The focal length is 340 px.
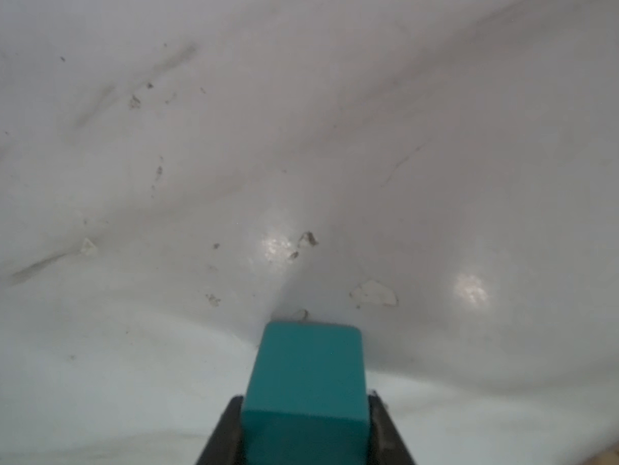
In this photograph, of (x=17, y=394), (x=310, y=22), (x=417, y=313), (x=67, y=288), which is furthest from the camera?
(x=17, y=394)

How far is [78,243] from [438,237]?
0.114m

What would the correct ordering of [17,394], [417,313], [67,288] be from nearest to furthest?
[417,313] < [67,288] < [17,394]

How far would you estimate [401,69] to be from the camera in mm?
77

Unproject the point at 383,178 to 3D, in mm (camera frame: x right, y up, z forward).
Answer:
(19, 13, 87)

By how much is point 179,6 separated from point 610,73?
9.6cm

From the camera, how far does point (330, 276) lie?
100mm

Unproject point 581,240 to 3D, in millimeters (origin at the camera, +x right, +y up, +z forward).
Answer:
(66, -2, 84)

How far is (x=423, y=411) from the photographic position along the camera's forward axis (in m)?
0.113

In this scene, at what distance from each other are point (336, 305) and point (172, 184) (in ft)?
0.194

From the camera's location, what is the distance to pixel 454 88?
0.077 metres

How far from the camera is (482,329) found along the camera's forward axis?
0.098m

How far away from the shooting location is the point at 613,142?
7.5 centimetres

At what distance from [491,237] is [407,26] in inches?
2.03

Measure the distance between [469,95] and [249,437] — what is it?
0.294 feet

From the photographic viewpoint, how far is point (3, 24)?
0.090m

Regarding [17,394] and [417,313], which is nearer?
[417,313]

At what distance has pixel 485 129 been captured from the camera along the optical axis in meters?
0.079

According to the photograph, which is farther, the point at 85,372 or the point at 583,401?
the point at 85,372

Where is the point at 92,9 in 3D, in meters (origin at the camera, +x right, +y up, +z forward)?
(-0.056, 0.053, 0.084)

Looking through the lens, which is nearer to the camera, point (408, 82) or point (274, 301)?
point (408, 82)

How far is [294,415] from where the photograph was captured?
8.0cm
